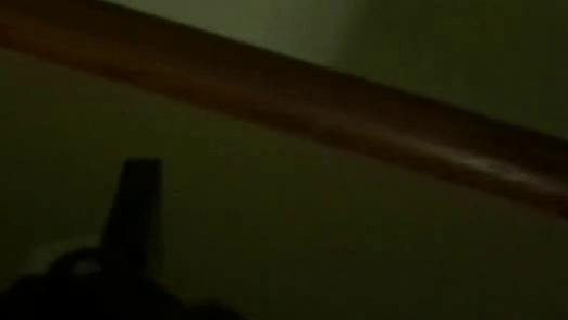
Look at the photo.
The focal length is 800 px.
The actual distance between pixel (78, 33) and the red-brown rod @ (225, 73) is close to 63 millimetres.
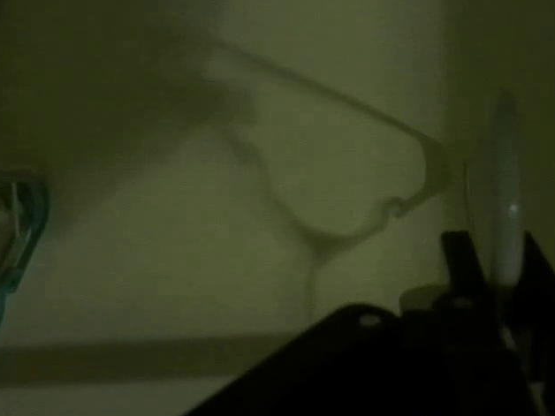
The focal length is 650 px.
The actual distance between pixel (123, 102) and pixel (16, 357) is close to 229 millimetres.
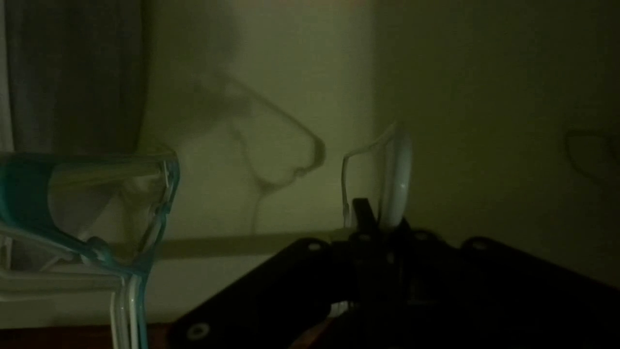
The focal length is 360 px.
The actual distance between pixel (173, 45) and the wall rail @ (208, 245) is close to 338 millimetres.
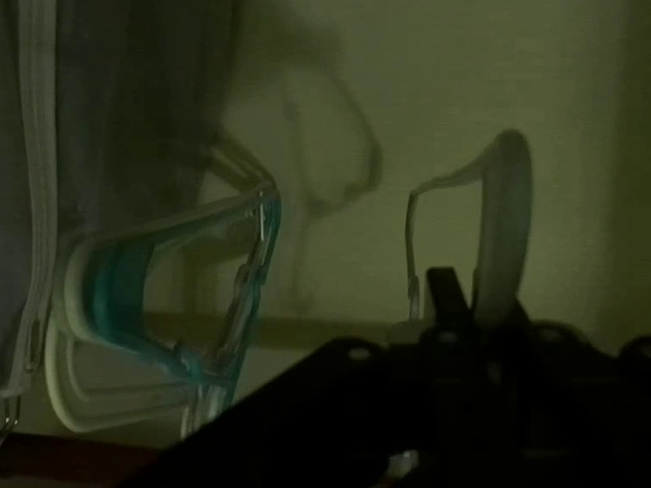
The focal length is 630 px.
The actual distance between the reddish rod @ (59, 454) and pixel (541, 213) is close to 457 millimetres.
